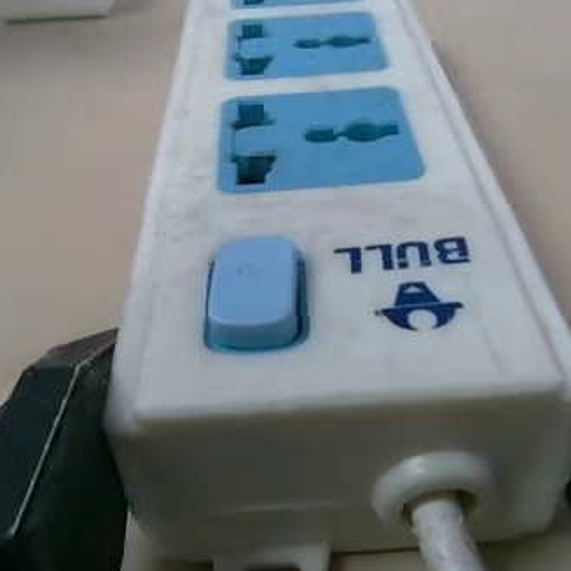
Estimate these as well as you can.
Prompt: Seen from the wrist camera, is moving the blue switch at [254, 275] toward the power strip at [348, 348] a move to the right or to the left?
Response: Right.

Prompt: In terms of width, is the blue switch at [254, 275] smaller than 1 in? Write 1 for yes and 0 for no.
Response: 1

